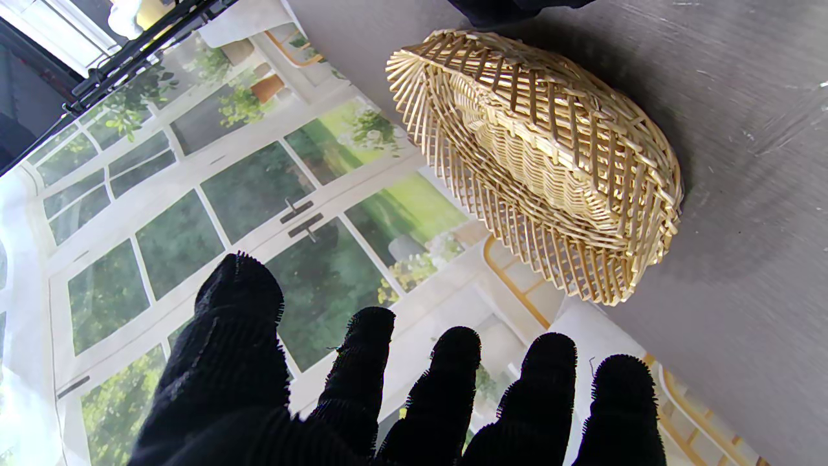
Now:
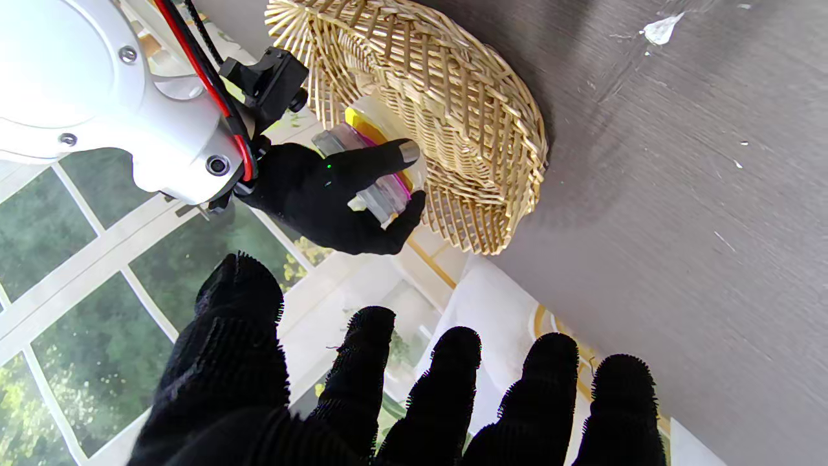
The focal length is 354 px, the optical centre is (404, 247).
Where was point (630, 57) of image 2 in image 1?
[805, 110]
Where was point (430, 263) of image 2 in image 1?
[523, 300]
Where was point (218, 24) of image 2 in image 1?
[333, 64]
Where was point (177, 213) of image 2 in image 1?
[289, 234]
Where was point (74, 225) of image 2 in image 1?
[208, 239]
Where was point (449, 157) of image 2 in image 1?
[558, 195]
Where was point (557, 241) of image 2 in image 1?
[683, 293]
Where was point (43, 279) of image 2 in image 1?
[181, 283]
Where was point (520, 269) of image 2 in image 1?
[630, 316]
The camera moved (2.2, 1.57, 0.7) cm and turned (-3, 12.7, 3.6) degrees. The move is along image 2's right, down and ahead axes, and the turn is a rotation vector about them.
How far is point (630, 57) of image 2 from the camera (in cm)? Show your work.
Match in image 1: (805, 110)
Lens distortion: too large to triangulate
Estimated depth ~ 17.9 cm
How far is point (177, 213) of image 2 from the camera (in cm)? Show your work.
Match in image 1: (289, 234)
Lens distortion: small
Corrected for the turn = (289, 234) rotated by (3, -12.7, -3.6) degrees = (192, 224)
Shift in x = 192 - 177 = 15 px
Pixels from centre = 192 - 404 = -212 px
Depth = (focal length * move right - pixels from centre * move ahead) / shift = (354 * 2.2 - (-212) * 0.7) / 15 = (778.8 - (-148.4)) / 15 = 927.2 / 15 = 61.8 cm
